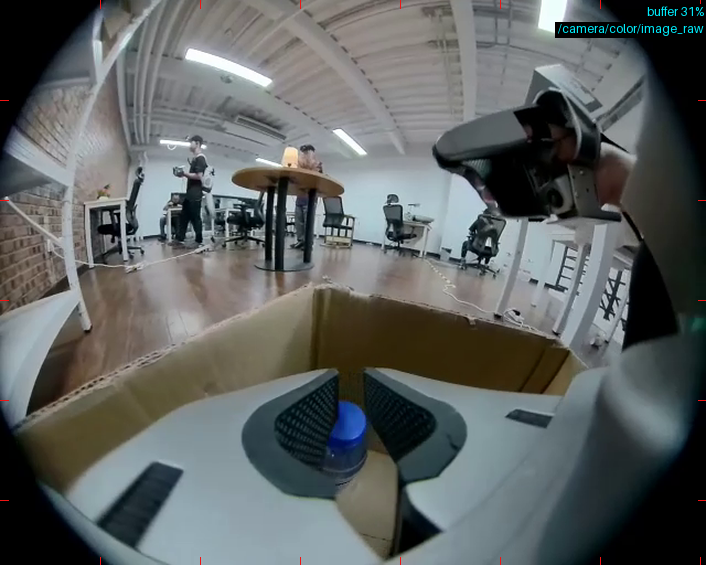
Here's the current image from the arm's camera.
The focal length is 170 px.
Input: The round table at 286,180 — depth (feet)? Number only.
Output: 3.4
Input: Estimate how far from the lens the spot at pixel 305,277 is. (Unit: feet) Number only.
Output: 3.9
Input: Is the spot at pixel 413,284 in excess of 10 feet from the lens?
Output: No
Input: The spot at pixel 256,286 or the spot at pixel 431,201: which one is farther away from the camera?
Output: spot at pixel 431,201
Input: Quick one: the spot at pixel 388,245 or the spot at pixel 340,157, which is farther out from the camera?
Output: spot at pixel 340,157
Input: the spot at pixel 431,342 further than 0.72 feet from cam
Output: No
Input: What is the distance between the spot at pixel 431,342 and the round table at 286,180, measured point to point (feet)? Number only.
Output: 4.3
